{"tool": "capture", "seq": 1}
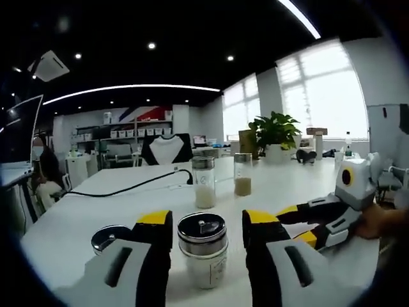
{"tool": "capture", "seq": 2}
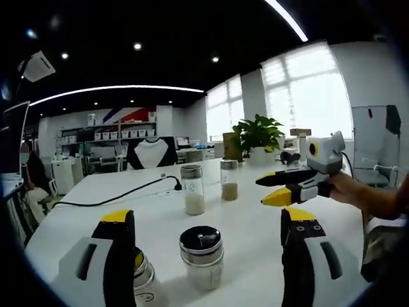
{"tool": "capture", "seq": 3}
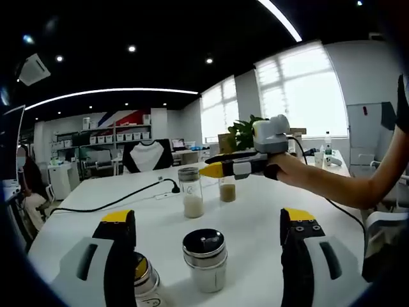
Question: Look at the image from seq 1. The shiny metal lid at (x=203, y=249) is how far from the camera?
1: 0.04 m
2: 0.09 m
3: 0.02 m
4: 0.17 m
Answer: 2

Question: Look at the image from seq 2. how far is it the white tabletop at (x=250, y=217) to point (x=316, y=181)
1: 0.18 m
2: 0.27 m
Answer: 1

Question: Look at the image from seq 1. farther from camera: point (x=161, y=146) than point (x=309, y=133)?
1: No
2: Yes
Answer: 1

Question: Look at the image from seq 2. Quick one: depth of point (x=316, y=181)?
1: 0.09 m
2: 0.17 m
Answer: 2

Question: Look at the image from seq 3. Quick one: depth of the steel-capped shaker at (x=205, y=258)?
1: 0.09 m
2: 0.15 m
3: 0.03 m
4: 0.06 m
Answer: 1

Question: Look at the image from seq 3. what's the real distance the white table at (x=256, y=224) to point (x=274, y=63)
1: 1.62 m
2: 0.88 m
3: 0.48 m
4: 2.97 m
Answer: 4

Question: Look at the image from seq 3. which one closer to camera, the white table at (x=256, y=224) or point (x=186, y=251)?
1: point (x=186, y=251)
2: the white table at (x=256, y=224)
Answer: 1

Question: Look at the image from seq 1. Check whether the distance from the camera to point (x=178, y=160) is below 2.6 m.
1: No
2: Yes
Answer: 2

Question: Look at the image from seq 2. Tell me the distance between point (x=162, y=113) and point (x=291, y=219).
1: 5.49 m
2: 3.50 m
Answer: 1

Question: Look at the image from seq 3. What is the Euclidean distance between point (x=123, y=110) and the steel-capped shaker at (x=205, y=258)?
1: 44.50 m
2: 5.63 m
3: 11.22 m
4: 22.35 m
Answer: 2

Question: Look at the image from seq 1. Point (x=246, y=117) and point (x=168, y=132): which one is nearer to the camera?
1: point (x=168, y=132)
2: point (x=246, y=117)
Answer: 2

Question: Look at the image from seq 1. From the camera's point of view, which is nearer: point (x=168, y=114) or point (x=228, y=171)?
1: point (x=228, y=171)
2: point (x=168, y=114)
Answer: 1

